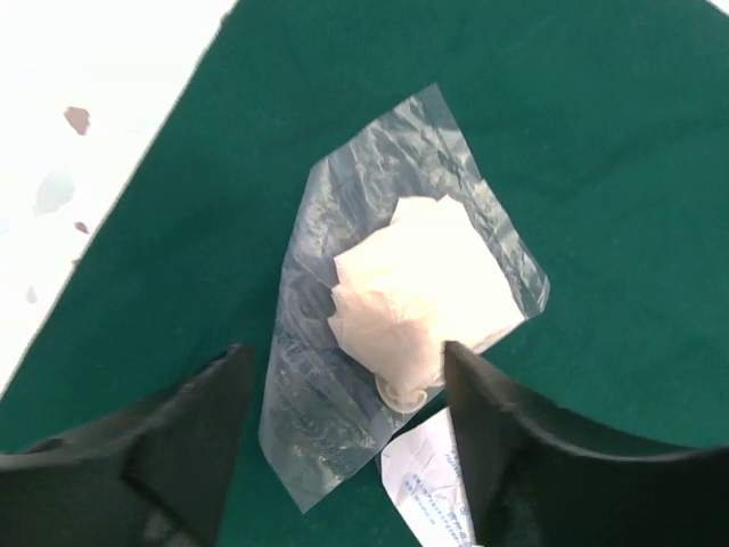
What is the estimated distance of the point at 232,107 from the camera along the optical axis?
177mm

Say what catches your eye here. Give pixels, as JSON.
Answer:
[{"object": "clear bag", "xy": [303, 308]}]

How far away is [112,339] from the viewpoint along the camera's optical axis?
0.556 ft

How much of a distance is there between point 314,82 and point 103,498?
16.4 centimetres

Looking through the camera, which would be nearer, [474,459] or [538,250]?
[474,459]

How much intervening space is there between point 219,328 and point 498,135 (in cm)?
14.3

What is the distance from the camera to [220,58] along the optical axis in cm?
17.6

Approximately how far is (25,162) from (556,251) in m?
0.218

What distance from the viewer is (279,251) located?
7.05 inches

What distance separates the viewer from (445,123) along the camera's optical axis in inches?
7.43

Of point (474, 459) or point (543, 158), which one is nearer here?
point (474, 459)

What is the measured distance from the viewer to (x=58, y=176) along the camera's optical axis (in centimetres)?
16.8

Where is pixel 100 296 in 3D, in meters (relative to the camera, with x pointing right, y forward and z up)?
(-0.104, 0.169, -0.008)

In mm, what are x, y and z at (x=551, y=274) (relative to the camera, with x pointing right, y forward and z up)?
(80, 196, 1)

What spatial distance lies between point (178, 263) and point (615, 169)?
0.195 m

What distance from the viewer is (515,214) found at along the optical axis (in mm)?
194

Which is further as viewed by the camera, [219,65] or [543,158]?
[543,158]

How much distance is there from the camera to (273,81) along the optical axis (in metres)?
0.179
